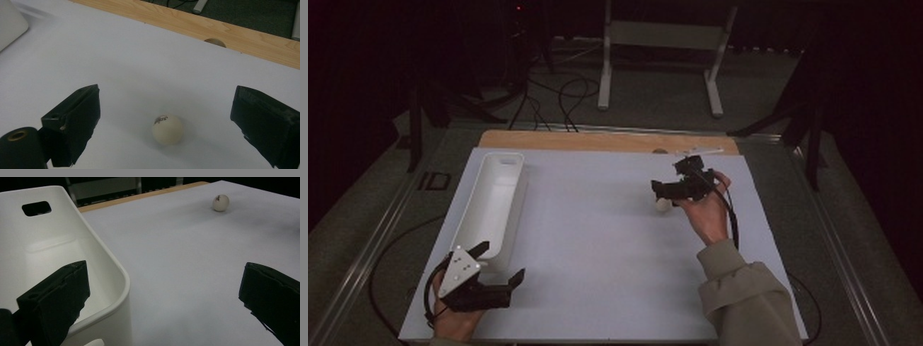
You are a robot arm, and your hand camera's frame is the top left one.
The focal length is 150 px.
### How much is the width of the little white ball at (x=168, y=129)?
about 39 mm

### distance from camera to the little white ball at (x=168, y=129)?
about 188 mm

